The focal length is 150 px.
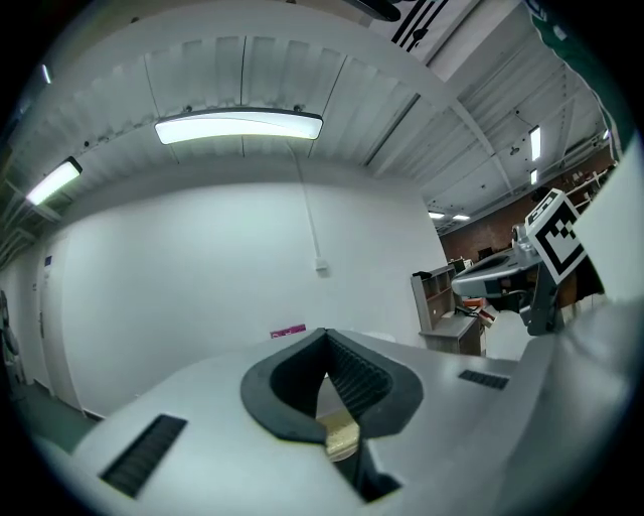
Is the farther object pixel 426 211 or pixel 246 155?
pixel 426 211

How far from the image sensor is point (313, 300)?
1.15m

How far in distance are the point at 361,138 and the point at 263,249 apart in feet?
5.16

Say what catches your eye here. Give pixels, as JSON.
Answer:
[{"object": "cream stool", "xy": [341, 435]}]

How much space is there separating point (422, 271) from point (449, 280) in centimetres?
56.7

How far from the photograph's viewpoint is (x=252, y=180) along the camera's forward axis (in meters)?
1.27

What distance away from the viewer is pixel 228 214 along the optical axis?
3.666ft

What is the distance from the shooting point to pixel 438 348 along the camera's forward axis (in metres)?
1.23

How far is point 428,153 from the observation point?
5.559 ft

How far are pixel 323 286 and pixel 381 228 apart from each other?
0.93m

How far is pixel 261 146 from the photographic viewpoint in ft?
4.26

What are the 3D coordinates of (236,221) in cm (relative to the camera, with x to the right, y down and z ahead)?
(-70.0, -27.9, 112.5)

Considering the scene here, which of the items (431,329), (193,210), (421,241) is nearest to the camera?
(193,210)

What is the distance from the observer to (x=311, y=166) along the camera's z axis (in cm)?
153.4

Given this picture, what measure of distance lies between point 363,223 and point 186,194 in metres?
1.73

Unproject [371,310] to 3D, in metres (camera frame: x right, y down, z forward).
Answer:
(0.437, 0.498, 1.283)

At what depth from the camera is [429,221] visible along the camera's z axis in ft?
6.51

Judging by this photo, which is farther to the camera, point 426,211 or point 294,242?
point 426,211
